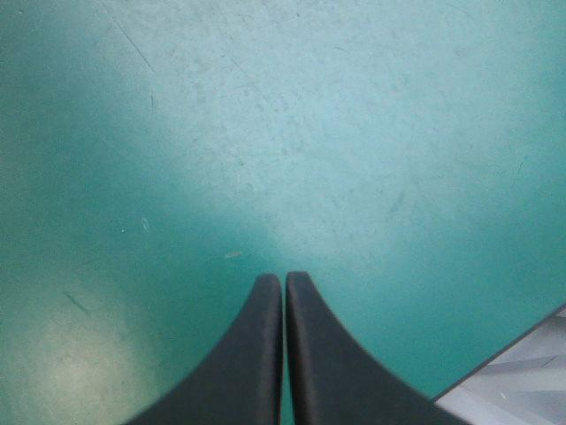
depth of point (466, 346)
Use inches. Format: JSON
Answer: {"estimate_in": 9.8}
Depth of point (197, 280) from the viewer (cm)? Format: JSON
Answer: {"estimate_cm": 24.1}
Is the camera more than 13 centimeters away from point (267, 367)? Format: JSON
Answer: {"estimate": false}
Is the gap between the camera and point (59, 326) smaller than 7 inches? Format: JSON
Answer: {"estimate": false}
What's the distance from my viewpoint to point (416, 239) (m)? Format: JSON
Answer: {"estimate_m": 0.253}
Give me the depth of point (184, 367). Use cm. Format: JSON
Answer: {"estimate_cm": 23.7}
